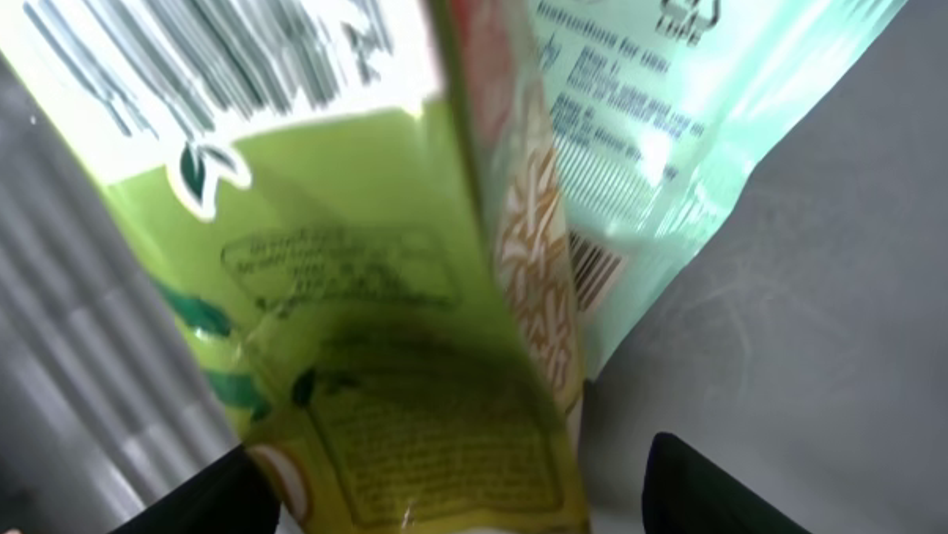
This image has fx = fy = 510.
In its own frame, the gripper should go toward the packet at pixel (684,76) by 3.9 centimeters right and 6.6 centimeters up.
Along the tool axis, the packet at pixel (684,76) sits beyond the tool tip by 2.0 centimeters.
